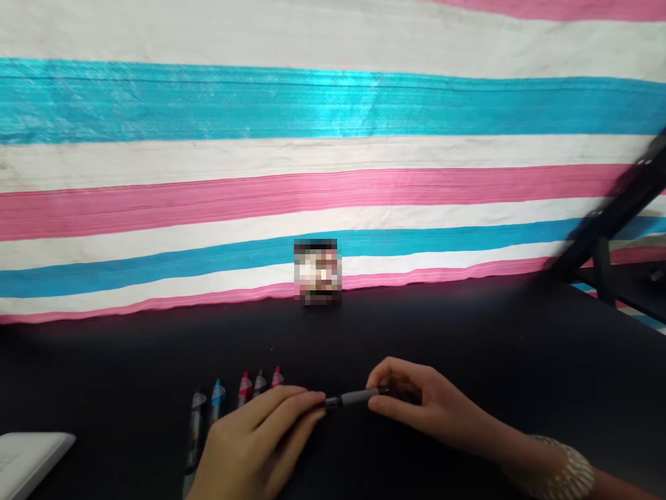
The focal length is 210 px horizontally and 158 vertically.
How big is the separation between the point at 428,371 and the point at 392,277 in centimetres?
24.6

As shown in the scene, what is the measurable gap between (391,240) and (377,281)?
12.8 cm

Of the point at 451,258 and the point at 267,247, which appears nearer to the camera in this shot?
the point at 267,247

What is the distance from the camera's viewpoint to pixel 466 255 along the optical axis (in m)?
0.45

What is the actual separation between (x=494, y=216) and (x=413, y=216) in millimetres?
152

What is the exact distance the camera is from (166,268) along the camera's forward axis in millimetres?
355

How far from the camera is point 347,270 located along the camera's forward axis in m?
0.43

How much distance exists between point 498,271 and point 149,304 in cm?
73.2

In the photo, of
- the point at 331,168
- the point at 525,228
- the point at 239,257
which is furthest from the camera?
the point at 525,228

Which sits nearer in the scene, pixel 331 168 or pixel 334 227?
pixel 331 168

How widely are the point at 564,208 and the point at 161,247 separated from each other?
70.5 cm

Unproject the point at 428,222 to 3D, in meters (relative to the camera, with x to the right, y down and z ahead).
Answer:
(0.167, -0.063, 0.364)

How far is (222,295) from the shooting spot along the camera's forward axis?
0.41 m

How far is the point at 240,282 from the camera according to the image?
0.41 metres

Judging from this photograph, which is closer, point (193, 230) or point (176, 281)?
point (193, 230)

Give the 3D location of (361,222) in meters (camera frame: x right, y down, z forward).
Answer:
(0.050, -0.062, 0.366)

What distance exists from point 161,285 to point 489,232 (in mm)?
608

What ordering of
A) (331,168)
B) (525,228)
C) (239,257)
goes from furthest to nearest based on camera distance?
(525,228) → (239,257) → (331,168)

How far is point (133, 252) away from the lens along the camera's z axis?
31.3 cm

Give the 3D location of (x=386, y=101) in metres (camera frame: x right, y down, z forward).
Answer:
(0.063, -0.230, 0.242)

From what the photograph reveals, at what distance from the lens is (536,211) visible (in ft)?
1.25

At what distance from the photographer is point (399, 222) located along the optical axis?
0.36m

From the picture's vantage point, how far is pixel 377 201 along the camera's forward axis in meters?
0.34
